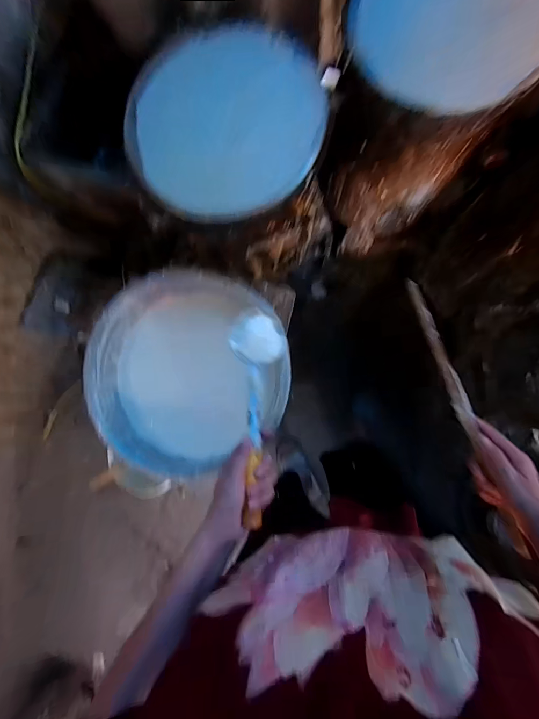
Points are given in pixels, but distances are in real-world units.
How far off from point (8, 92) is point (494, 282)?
138.8cm

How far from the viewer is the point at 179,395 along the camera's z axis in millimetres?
911

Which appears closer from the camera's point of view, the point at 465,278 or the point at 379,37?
the point at 379,37

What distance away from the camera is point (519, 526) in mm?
438

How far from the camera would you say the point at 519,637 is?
0.250 metres

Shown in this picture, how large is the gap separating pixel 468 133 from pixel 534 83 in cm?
11.7

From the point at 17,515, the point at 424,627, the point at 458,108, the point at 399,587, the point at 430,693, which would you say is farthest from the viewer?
the point at 17,515

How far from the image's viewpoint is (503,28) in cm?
59.9

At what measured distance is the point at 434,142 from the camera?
676mm

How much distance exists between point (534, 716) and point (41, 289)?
156.0 cm

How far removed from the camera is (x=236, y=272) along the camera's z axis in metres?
0.903

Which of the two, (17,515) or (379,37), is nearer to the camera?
(379,37)

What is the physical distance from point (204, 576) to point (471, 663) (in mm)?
284

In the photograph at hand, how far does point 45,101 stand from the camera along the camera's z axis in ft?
2.901

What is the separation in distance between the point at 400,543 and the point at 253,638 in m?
0.194

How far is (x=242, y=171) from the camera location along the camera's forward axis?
2.127 feet

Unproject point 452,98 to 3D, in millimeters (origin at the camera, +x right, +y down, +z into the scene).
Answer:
(337, -479, 607)

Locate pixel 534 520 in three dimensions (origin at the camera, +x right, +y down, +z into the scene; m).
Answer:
(0.329, 0.200, 0.411)

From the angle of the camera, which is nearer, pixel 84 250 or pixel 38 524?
pixel 84 250

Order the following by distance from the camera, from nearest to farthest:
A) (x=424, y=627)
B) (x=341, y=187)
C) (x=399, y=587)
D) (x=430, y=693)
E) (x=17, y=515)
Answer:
1. (x=430, y=693)
2. (x=424, y=627)
3. (x=399, y=587)
4. (x=341, y=187)
5. (x=17, y=515)

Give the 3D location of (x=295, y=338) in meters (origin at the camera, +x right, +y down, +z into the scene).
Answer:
(0.110, -0.089, 1.390)

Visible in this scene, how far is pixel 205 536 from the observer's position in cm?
42.0

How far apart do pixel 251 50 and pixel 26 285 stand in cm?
108.6
